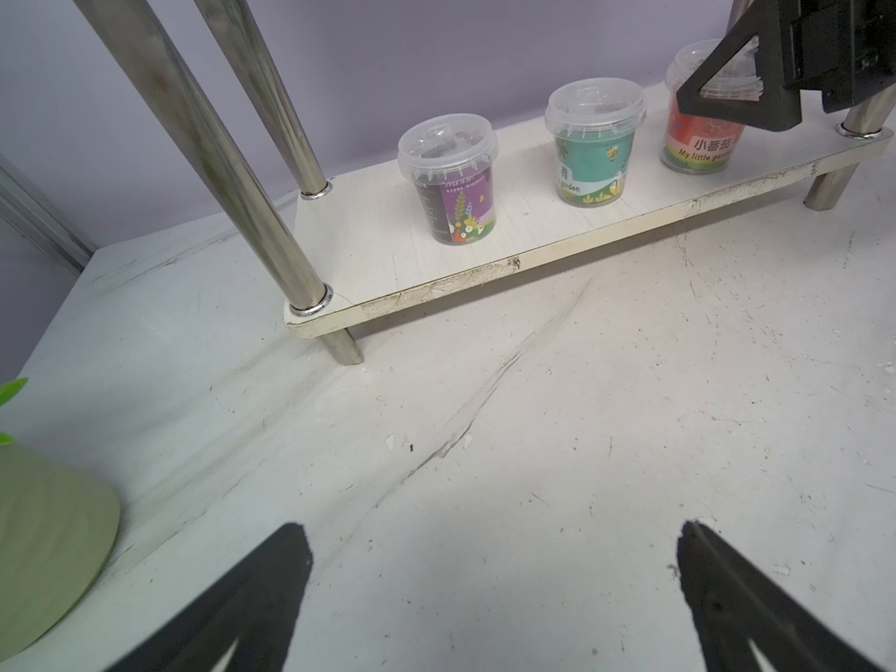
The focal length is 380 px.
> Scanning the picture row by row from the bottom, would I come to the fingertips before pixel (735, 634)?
No.
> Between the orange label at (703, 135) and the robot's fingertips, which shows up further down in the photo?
The robot's fingertips.
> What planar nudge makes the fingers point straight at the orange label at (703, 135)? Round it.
15 cm right, 8 cm up.
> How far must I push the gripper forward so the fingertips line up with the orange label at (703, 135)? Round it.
25 cm.
